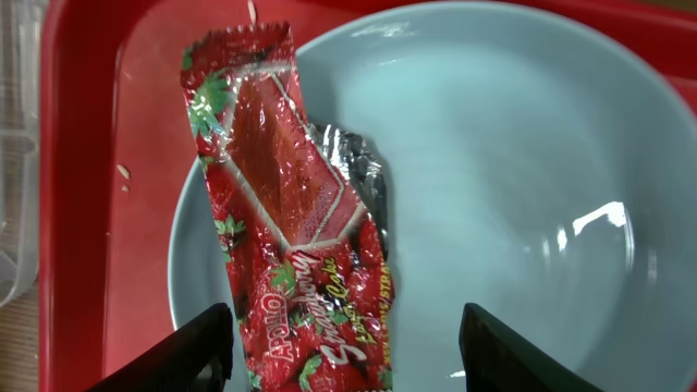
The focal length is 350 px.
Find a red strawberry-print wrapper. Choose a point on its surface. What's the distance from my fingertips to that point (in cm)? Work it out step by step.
Where the fingertips would meet: pixel (345, 322), depth: about 9.5 cm
Red strawberry-print wrapper: pixel (294, 170), depth: about 11.0 cm
Ahead = object depth - fingertip depth = 11.0 - 9.5 = 1.5 cm
Right of the fingertips: about -1.6 cm
Down from the fingertips: about -4.2 cm
Distance = sqrt(ahead^2 + right^2 + down^2) = sqrt(1.5^2 + (-1.6)^2 + (-4.2)^2) = 4.7 cm
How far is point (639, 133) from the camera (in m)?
0.116
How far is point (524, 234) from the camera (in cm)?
13.6
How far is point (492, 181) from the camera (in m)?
0.132
